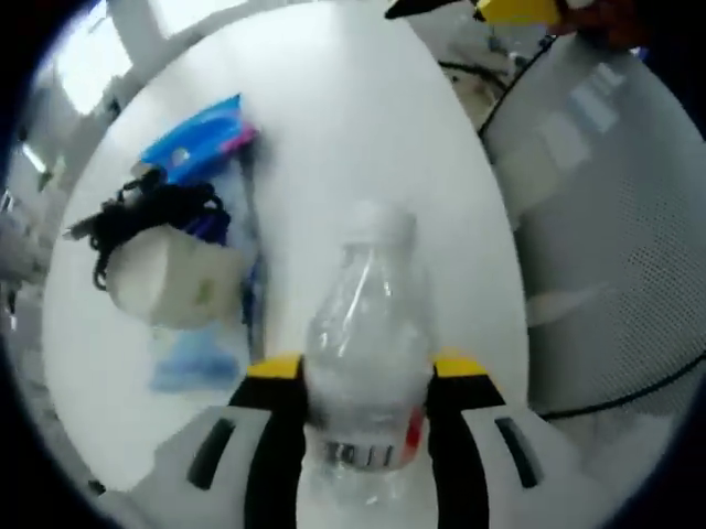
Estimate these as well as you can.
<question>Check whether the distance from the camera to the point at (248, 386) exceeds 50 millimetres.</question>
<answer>yes</answer>
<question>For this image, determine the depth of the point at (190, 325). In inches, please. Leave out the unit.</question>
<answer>4.5</answer>
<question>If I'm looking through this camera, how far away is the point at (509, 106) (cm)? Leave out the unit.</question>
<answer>16.8</answer>
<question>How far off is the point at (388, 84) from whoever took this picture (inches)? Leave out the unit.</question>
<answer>9.8</answer>
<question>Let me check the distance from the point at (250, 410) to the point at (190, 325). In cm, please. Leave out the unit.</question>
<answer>8.8</answer>
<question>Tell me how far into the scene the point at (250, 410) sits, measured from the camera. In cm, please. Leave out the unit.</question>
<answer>6.0</answer>
